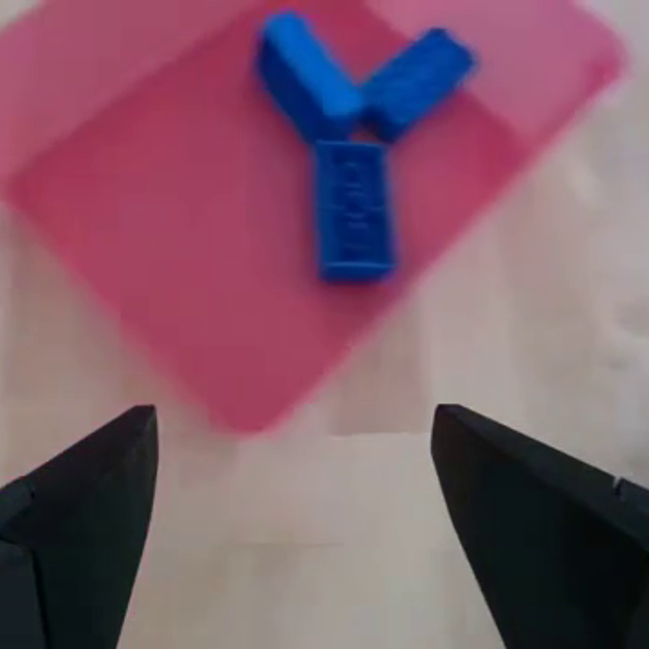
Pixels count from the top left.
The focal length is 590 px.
Looking at this image, which object is farther from the gripper's fingertips: the blue block near 314,91 or the blue brick near 422,74?
Answer:
The blue brick.
Getting the blue brick near 422,74 to the pink-red tray near 114,125 means moving it which way on screen, right or left?
Answer:
Left.
Hey, if I nudge the gripper 10 inches forward, are the fingertips going to end up past the pink-red tray near 114,125? Reply YES or NO.
Answer:
YES.
